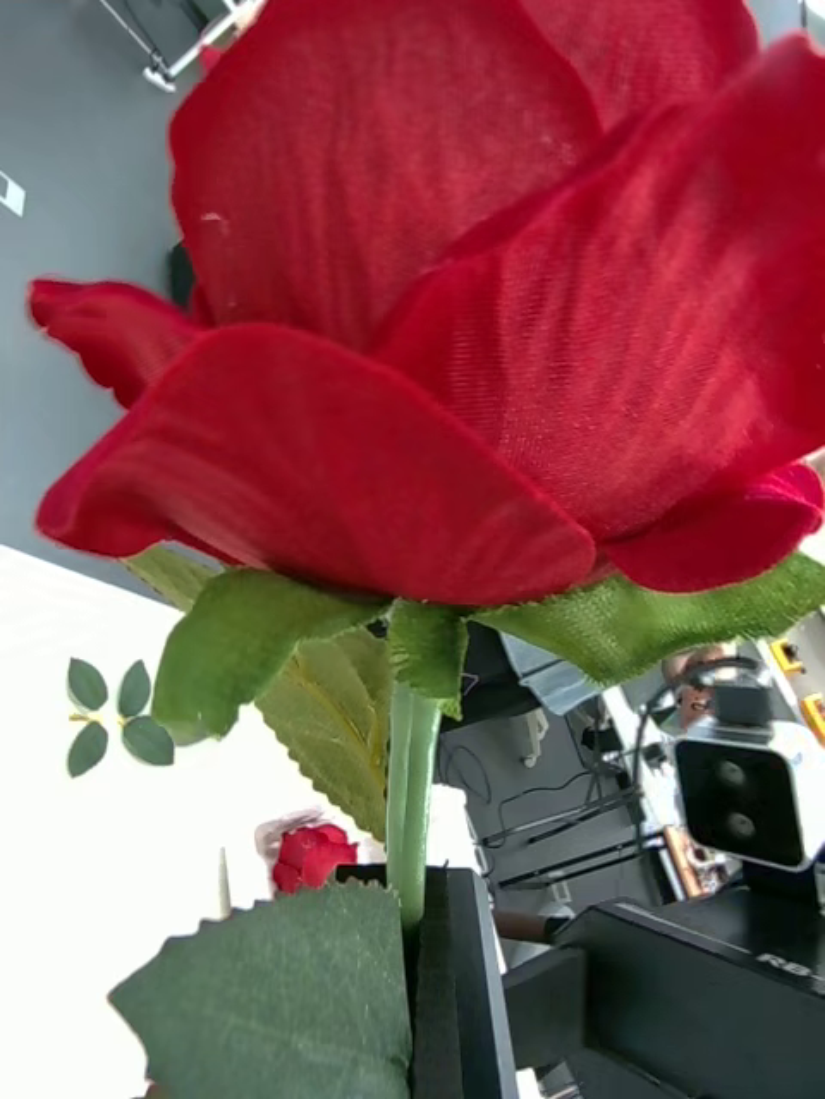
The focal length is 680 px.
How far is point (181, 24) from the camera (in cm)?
406.0
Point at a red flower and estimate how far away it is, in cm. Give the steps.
Location: (301, 856)
Edges: (276, 864), (357, 848)
Apparent size = √((357 - 276)² + (864 - 848)²) = 83 px
Physical size ≈ 7.1 cm
Depth = focal length · physical size / apparent size = 680 · 7.1 / 83 = 58.2 cm
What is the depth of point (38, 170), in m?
2.18
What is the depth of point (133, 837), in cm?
50.5
